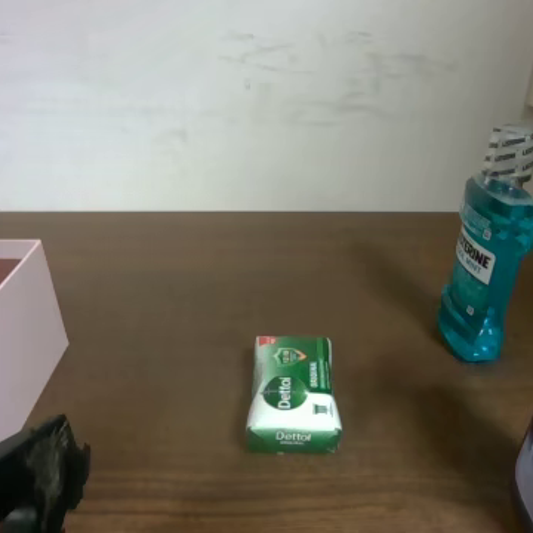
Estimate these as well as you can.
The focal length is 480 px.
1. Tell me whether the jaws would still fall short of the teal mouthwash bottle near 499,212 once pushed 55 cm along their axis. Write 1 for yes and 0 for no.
0
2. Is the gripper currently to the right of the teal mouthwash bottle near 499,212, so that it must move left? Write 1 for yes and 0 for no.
0
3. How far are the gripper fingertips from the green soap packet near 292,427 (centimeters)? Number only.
19.9
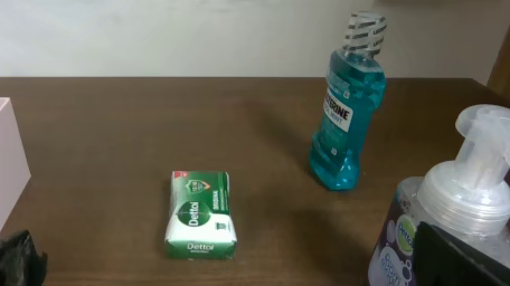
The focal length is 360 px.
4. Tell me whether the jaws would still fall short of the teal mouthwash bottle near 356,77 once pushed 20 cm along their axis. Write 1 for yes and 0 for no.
1
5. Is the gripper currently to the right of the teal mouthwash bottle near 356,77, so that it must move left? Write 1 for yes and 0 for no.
0
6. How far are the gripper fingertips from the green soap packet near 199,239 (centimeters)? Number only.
19.9
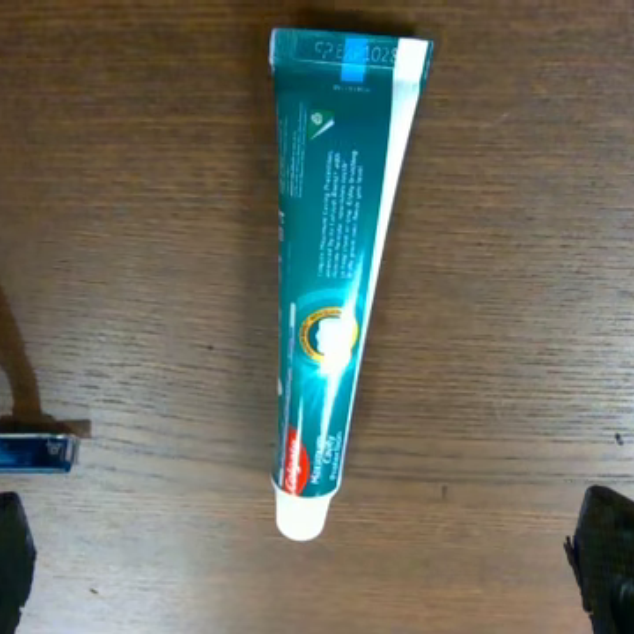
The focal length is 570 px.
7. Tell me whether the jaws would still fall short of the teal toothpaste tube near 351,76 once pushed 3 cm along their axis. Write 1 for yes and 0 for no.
1
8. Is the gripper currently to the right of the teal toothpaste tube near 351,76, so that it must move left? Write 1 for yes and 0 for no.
0
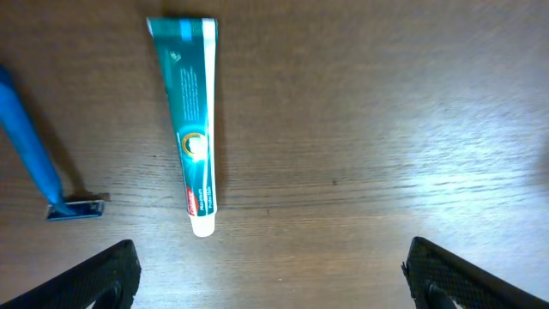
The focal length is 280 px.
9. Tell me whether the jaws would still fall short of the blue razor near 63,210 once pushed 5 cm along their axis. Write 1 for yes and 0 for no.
1
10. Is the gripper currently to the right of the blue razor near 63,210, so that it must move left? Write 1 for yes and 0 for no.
1
